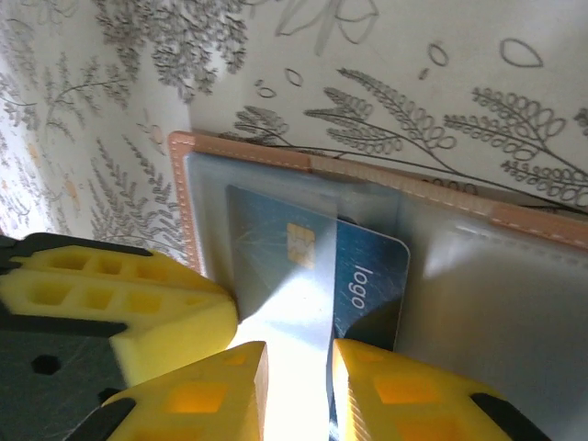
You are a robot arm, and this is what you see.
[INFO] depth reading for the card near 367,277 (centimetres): 8
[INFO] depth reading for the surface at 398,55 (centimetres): 7
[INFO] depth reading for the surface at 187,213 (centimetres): 13
